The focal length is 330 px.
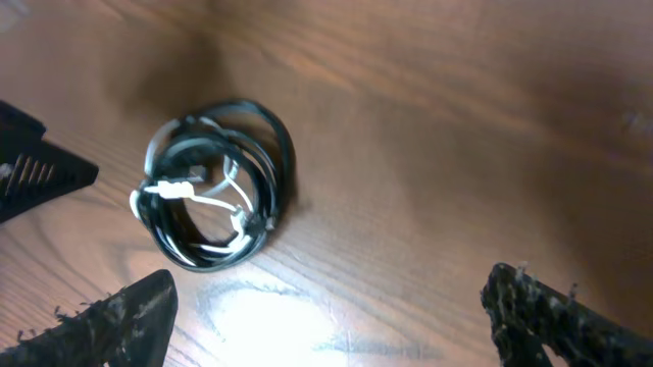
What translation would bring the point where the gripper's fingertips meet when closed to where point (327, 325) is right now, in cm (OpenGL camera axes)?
(0.3, -8.1, -17.0)

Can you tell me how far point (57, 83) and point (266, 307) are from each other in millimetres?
323

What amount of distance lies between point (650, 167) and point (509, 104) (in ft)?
0.358

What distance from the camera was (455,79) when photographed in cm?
28.0

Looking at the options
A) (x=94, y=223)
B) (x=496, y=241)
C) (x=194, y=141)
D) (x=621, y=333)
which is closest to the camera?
(x=621, y=333)

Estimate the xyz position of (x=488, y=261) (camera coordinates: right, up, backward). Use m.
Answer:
(0.127, -0.061, -0.254)

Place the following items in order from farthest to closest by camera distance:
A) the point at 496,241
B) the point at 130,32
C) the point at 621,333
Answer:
the point at 130,32
the point at 496,241
the point at 621,333

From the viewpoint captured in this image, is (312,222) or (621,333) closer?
(621,333)

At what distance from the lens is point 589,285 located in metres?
0.240

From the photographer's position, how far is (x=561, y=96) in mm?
265

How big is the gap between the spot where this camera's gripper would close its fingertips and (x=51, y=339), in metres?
0.061

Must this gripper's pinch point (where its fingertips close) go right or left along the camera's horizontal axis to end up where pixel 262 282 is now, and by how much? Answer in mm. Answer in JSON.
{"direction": "left", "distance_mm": 51}

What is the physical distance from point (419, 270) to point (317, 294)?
3.31 inches

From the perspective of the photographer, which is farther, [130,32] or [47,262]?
[130,32]

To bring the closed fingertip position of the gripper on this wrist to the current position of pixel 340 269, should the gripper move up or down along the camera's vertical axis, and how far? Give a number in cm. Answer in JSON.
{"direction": "down", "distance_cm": 3.7}

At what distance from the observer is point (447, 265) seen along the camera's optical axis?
0.258 metres

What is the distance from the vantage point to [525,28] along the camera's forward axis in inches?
10.94

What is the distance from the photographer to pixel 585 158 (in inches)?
10.02

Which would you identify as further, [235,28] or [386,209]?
[235,28]

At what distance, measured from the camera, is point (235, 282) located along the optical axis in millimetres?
283

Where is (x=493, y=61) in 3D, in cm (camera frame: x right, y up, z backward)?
(14.4, 10.2, -27.8)

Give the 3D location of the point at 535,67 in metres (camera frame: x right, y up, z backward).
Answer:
(0.175, 0.095, -0.272)

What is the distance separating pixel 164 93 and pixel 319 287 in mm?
238

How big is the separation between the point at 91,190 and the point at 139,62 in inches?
5.36

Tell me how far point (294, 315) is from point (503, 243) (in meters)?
0.175

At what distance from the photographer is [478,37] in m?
0.283

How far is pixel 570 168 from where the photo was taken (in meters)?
0.255
